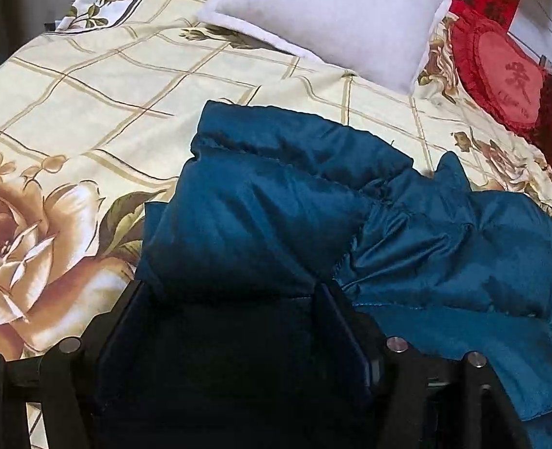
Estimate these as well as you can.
How much distance lies between point (229, 181) and point (352, 243), point to point, in centimeters? Leave out the unit.
Answer:
5.7
Where in the image can you see the large teal padded jacket? Don't guess: give none if it isn't shown.
Answer:
(402, 232)
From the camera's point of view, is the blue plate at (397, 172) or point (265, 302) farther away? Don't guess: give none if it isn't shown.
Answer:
none
What depth does the camera see point (12, 139) at, in centimeters? Leave out the unit.
Answer:
17.9
Find a floral bedspread and give the pixel. Don't guess: give none if it isn't shown.
Answer:
(64, 116)
